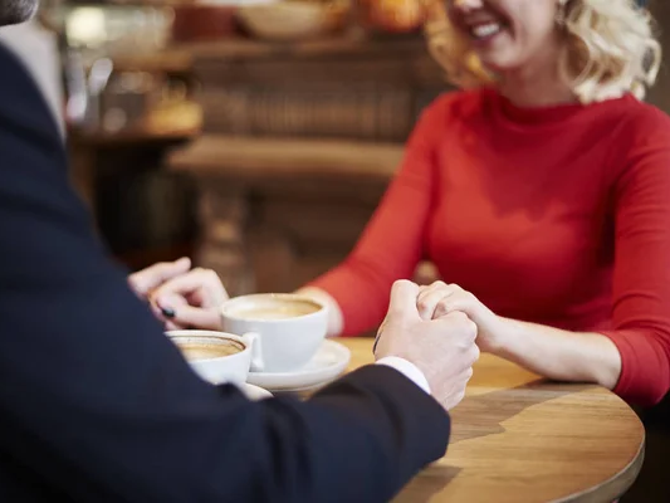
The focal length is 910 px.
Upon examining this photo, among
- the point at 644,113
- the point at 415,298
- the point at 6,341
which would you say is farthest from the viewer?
the point at 644,113

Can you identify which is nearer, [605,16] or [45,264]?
[45,264]

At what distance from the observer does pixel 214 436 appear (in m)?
0.66

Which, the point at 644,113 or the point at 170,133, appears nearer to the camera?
the point at 644,113

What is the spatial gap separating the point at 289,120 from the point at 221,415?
99.8 inches

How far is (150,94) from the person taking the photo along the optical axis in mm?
5112

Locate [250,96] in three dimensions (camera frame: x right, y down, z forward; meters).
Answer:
(-0.30, -0.55, 3.21)

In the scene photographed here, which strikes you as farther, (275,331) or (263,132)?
(263,132)

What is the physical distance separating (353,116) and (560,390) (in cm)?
195

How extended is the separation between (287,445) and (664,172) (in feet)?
3.08

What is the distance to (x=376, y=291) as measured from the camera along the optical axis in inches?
64.9

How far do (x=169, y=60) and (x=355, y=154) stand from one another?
2517 millimetres

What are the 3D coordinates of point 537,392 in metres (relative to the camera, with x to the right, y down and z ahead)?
(0.25, 0.17, 1.12)

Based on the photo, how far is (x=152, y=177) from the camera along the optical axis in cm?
528

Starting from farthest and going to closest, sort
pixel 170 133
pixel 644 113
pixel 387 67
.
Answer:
pixel 170 133
pixel 387 67
pixel 644 113

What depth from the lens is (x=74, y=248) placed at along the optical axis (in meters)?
0.61

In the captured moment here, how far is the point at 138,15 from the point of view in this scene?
619 cm

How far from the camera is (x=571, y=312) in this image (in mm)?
1524

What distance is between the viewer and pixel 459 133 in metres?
1.71

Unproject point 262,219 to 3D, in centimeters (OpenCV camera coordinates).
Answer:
(-26, -11, 323)

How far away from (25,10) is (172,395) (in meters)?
0.51

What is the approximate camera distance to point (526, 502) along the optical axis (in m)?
0.82

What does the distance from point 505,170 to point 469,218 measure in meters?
0.11
